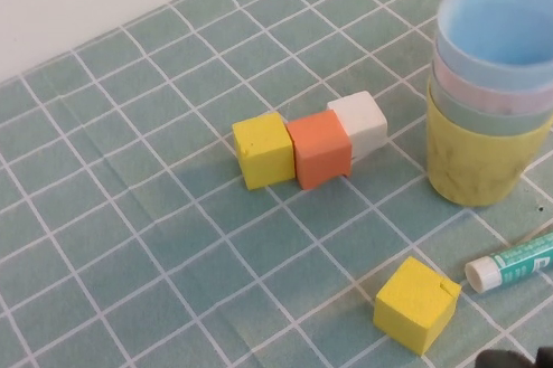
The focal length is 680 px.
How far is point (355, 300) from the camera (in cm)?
42.4
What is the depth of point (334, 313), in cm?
42.0
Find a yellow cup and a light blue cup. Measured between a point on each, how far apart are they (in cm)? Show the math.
Yellow cup: pixel (476, 169), depth ≈ 42.2 cm
Light blue cup: pixel (513, 32), depth ≈ 40.9 cm
Gap across the image ≈ 8.2 cm
Depth gap = 42.2 - 40.9 = 1.3 cm
Distance = sqrt(gap across the image^2 + depth gap^2) = sqrt(8.2^2 + 1.3^2) = 8.3 cm
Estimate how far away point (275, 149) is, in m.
0.45
